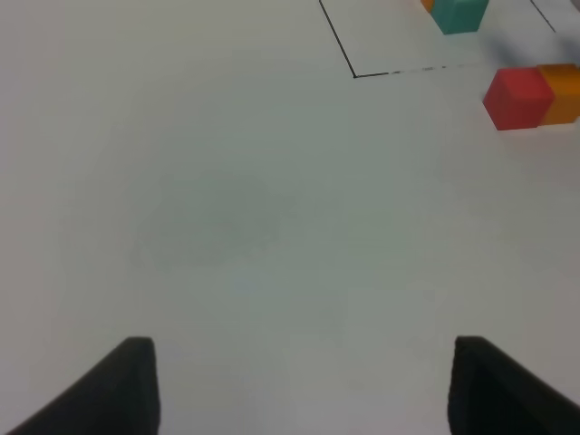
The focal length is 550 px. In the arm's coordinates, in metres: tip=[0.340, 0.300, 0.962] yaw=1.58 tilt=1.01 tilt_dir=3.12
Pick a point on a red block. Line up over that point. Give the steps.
Red block: at (518, 99)
Going straight down, the gripper lands: below the image
Gap right in the image: about 0.199 m
Gap up in the image: about 0.305 m
Image right, in the arm's axes = (cos(yaw), sin(yaw)) = (cos(1.58), sin(1.58)) = (-0.009, 1.000)
Image up, in the arm's axes = (-sin(yaw), cos(yaw)) = (-1.000, -0.009)
Move = gap right * image right + gap up * image up = 0.199 * (-0.009, 1.000) + 0.305 * (-1.000, -0.009) = (-0.307, 0.196) m
Target = tip + move = (0.340, 0.300) + (-0.307, 0.196) = (0.033, 0.496) m
Distance to move = sqrt((-0.307)^2 + 0.196^2) = 0.364 m
Lined up to begin with (within 0.02 m)? 0.364 >= 0.02, so no
